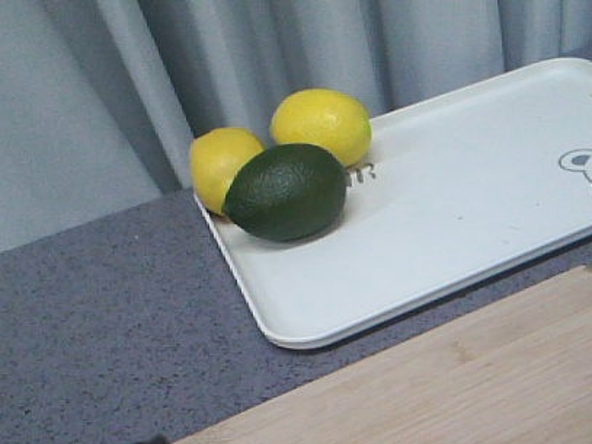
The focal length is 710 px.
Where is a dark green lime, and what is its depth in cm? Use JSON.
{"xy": [284, 197], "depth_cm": 46.9}
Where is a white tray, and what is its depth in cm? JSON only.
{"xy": [506, 168], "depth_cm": 54.2}
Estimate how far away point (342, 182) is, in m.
0.493
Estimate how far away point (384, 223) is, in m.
0.509
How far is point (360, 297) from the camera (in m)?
0.444
